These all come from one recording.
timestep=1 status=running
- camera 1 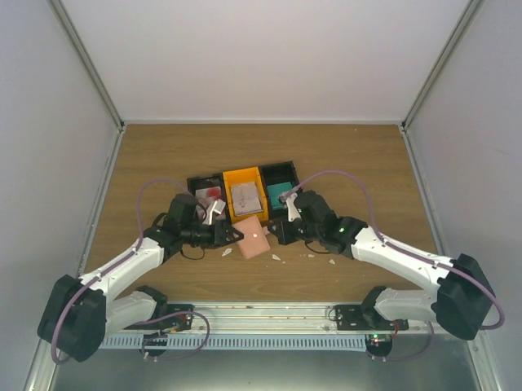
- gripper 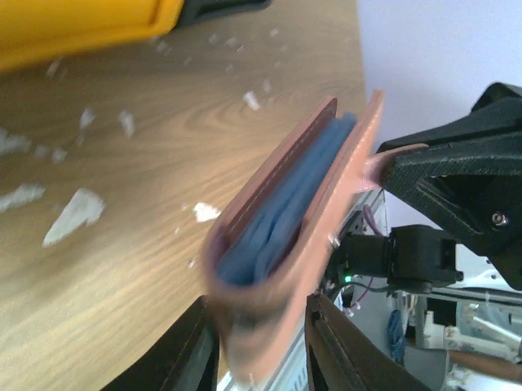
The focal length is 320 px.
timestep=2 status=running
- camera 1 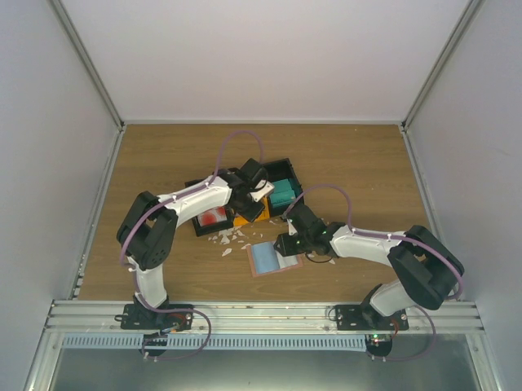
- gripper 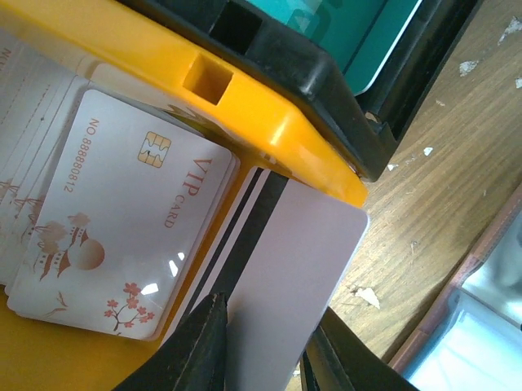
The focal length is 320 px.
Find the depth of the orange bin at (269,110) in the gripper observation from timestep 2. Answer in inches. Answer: The depth is 2.2in.
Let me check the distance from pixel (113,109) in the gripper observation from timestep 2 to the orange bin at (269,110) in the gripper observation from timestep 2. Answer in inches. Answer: Roughly 2.8in in a straight line.
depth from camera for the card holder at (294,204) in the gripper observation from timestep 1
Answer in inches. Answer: I'd estimate 3.9in.
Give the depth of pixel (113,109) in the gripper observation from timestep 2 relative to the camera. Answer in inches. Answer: It's about 4.2in away.
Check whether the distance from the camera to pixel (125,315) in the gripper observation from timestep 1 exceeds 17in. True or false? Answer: False
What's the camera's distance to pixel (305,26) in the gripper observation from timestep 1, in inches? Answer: That's 15.6in.
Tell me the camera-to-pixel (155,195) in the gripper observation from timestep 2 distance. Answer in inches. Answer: 4.5in, roughly.
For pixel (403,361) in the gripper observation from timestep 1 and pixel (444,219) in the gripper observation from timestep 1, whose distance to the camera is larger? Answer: It's pixel (403,361) in the gripper observation from timestep 1.
